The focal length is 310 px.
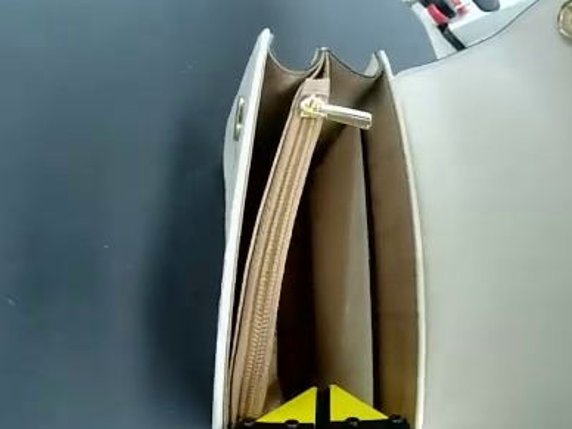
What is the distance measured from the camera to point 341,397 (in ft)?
0.282

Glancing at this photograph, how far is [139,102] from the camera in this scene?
180 millimetres

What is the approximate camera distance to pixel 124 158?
0.557ft

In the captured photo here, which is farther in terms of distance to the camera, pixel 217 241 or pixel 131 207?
pixel 217 241

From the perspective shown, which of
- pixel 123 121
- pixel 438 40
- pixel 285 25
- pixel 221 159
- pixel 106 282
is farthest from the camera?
pixel 438 40

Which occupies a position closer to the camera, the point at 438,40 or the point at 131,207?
the point at 131,207

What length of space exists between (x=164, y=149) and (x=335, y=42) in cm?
23.1

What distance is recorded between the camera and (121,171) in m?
0.168

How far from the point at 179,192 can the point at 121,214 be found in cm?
3.9

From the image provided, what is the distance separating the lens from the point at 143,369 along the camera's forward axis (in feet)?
0.486

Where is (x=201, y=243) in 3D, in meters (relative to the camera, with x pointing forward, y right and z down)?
(0.186, -0.052, 0.017)

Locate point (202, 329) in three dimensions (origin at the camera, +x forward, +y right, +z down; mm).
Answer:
(174, -52, 67)

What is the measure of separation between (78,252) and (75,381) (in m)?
0.070

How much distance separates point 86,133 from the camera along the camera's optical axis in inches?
6.22

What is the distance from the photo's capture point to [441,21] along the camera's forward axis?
2418mm

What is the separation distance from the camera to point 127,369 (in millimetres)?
143

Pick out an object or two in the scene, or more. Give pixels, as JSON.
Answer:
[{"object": "zipper", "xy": [276, 261]}]

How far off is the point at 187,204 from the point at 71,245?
76mm
